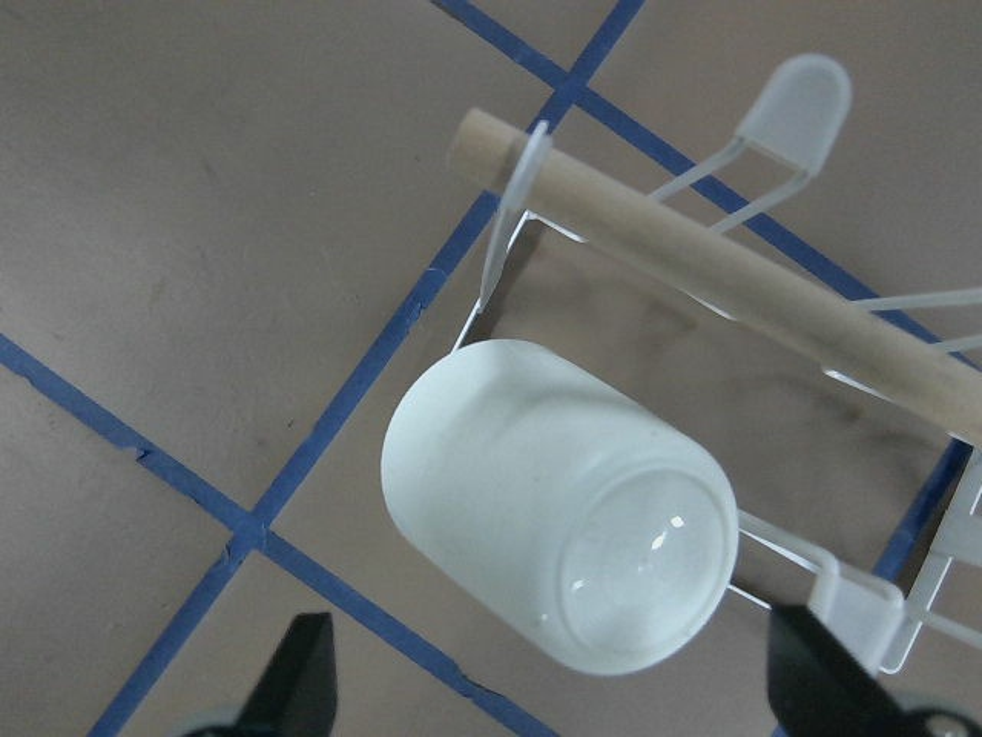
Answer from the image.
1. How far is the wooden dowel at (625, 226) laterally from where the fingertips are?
Probably 1.5 cm to the right.
